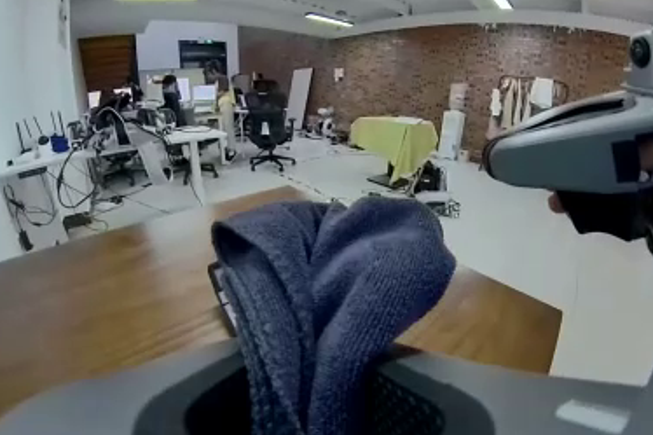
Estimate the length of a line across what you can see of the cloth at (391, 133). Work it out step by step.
Actual size ≈ 66.8 cm
Edge pixels: (374, 117), (422, 161)
Size in the image = √((422 - 374)² + (161 - 117)²) = 65 px
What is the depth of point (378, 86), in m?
5.152
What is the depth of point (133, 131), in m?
1.012
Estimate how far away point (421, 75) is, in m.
4.456
